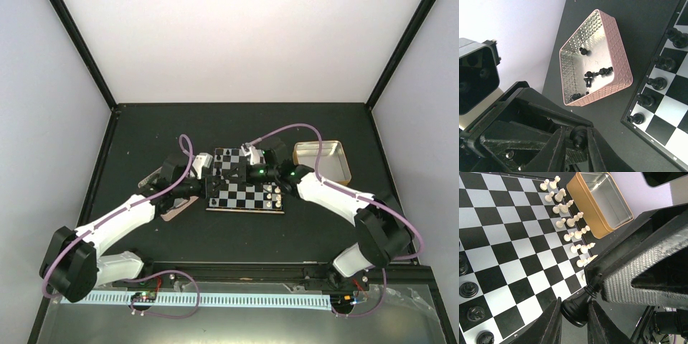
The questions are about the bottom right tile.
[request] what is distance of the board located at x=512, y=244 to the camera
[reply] 0.226 m
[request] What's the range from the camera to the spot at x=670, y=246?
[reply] 0.067 m
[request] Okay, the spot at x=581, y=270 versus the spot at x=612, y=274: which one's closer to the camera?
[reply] the spot at x=612, y=274
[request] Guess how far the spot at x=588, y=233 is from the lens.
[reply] 0.372 m
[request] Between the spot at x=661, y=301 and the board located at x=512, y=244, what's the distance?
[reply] 0.215 m
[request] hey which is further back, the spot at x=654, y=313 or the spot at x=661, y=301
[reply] the spot at x=654, y=313
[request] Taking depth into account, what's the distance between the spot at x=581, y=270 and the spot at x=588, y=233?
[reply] 0.118 m
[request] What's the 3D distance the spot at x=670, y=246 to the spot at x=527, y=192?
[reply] 0.284 m
